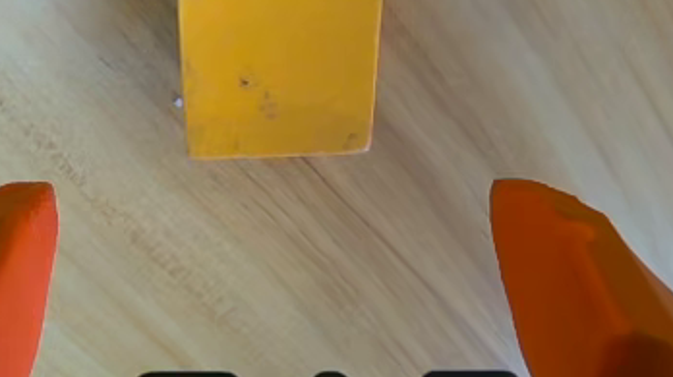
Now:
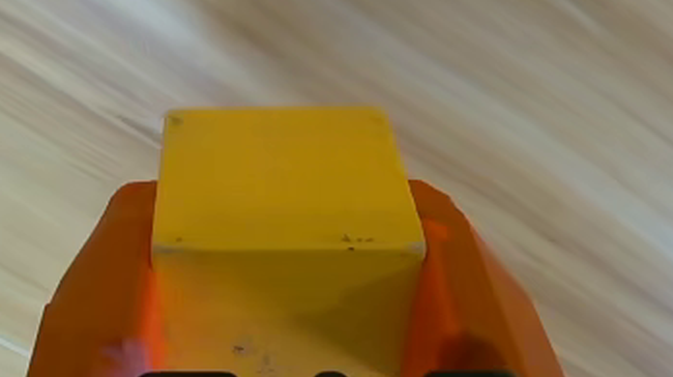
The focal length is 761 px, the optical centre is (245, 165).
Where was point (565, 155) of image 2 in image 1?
[564, 115]
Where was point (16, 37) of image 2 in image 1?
out of view
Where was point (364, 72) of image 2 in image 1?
out of view
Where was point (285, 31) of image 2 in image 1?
out of view
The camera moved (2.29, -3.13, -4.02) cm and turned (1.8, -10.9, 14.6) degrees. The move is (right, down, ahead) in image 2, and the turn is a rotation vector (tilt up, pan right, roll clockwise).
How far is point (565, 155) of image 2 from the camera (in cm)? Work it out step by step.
Same point in image 1: (564, 115)
Lens distortion: small
Without the rotation = (564, 115) rotated by (-1.8, 10.9, -14.6) degrees = (725, 28)
Shift in x = 725 - 565 = 160 px
Pixels from centre = 725 - 245 = 480 px
Depth = (focal length · move right - pixels from centre · move ahead) / shift = (761 · 2.29 - 480 · (-4.02)) / 160 = (1742.69 - (-1929.6)) / 160 = 3672.29 / 160 = 23.0 cm
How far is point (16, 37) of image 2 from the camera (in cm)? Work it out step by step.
Same point in image 1: out of view, so can't triangulate
Estimated depth ≈ 21.0 cm
